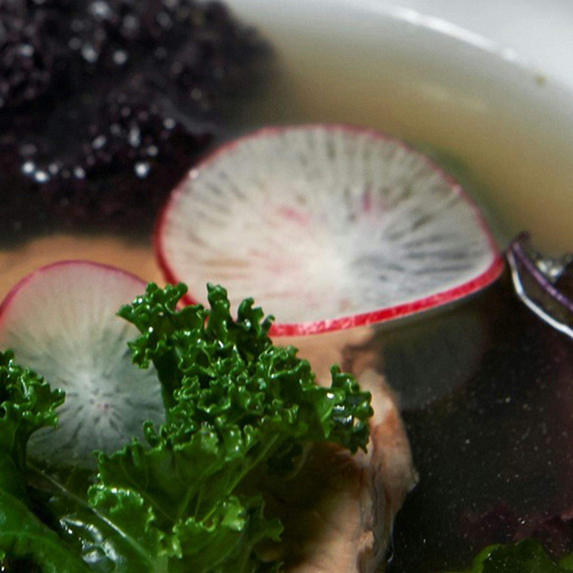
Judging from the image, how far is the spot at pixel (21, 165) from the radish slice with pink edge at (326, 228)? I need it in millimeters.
37 millimeters.
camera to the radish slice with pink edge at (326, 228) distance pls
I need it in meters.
0.197 meters.
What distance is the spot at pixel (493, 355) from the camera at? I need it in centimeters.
18.5 centimeters.
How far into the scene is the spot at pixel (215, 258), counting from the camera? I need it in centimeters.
19.2 centimeters.
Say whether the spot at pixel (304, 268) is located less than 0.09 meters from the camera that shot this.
No.
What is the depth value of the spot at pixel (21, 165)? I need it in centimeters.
20.5 centimeters.
